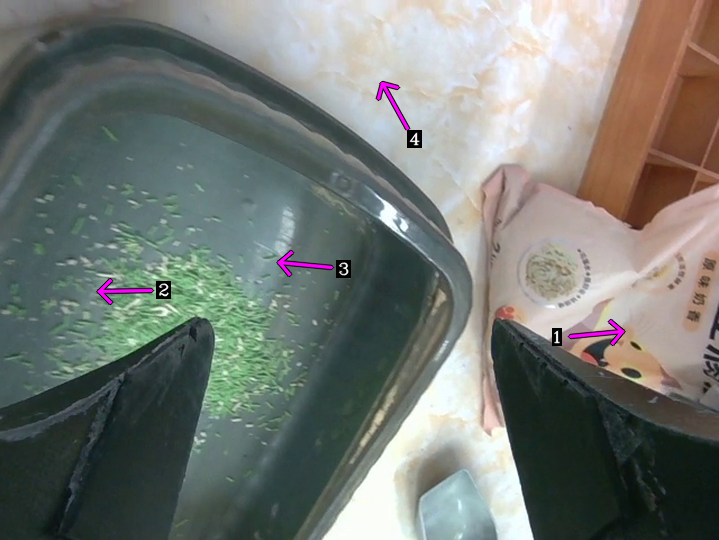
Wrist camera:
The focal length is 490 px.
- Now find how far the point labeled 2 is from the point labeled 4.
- Around 8.8 in
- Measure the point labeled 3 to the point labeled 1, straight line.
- Around 9.4 in
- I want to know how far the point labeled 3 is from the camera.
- Around 12.9 in
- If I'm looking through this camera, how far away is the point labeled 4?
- Around 12.9 in
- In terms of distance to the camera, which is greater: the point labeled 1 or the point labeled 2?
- The point labeled 1
